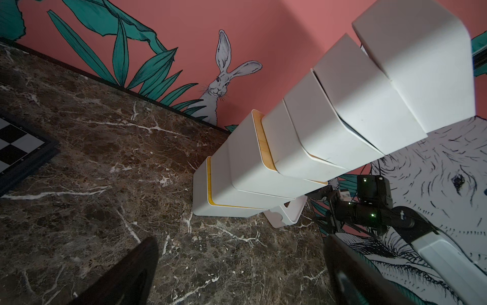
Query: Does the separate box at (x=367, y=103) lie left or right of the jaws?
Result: Right
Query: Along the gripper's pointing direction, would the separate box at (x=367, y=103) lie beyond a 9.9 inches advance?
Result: No
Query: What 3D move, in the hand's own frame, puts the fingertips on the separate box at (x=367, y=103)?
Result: 6.4 inches to the right; 1.5 inches up; 6.0 inches forward
